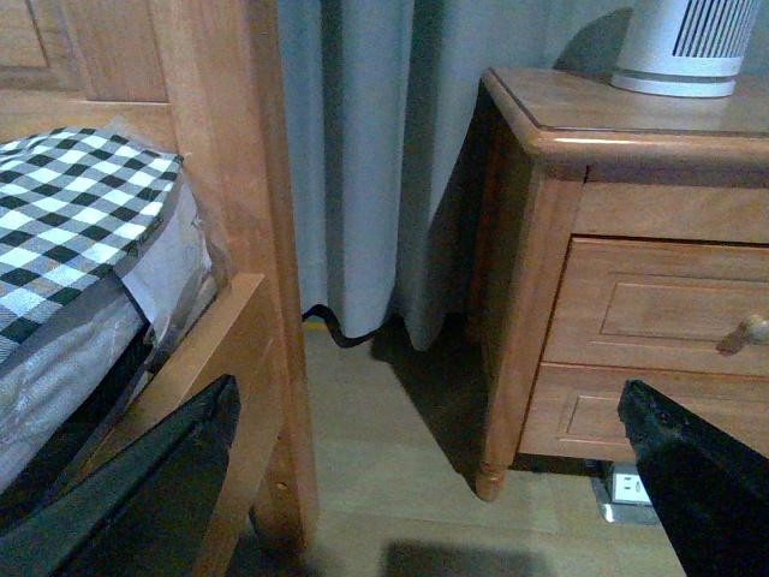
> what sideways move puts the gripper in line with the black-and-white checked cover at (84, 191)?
left 17.1 cm
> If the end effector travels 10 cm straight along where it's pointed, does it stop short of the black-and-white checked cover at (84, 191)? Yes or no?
yes
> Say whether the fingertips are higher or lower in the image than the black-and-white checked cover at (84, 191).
lower
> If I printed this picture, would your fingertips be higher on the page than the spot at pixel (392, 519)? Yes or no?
yes
